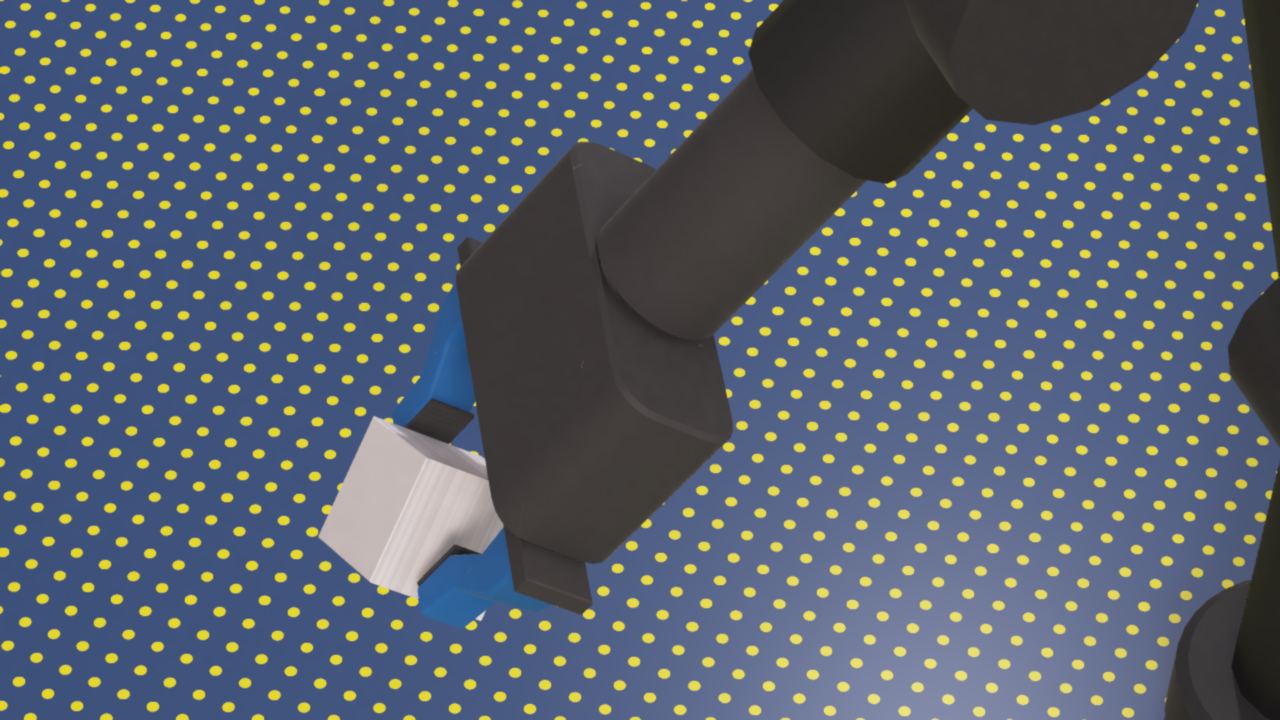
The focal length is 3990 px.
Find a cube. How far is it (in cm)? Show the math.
Location: (409, 506)
Edge pixels: (344, 482), (486, 547)
Size in pixels = sqrt((486 - 344)^2 + (547 - 482)^2) = 156 px
Real size: about 4.5 cm
Depth = focal length * real size / size in pixels = 3990 * 4.5 / 156 = 115.1 cm
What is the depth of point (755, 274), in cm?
102.1
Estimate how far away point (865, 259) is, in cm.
152.7
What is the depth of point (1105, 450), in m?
1.467
